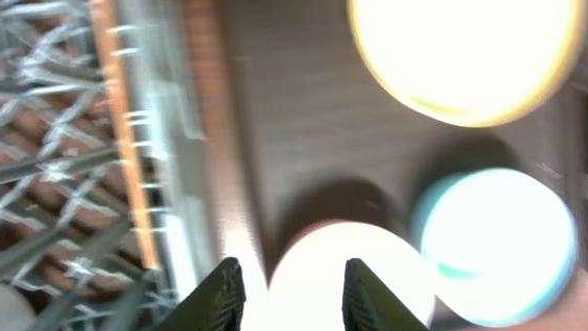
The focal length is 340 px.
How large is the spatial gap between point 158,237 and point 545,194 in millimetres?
328

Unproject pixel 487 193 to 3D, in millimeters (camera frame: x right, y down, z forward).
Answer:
(175, 25, 308)

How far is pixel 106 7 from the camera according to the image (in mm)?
232

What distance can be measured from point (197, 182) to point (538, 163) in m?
0.302

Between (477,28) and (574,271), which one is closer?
(477,28)

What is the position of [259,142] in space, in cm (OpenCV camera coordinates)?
(-2.8, -1.9, 27.2)

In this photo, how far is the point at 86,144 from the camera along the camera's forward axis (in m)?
0.250

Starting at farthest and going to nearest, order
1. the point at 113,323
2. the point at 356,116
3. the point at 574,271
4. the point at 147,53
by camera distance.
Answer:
the point at 574,271, the point at 356,116, the point at 113,323, the point at 147,53

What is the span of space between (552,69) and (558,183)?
0.108 meters

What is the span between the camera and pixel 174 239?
0.581ft

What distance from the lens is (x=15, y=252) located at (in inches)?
7.98

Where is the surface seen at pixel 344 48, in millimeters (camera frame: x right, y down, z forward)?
(41, -94, 270)

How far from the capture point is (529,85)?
0.285 m

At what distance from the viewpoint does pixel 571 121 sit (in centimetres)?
30.4

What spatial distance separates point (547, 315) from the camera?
0.343 meters

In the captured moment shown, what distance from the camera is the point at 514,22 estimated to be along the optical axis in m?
0.285

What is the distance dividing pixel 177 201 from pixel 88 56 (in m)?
0.140

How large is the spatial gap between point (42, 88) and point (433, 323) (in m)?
0.379

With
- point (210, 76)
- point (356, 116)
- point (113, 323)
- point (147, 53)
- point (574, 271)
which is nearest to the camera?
point (147, 53)

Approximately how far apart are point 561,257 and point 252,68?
0.332m

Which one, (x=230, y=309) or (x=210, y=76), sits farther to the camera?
(x=210, y=76)

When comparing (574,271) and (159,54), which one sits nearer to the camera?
(159,54)

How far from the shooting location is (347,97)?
0.277m
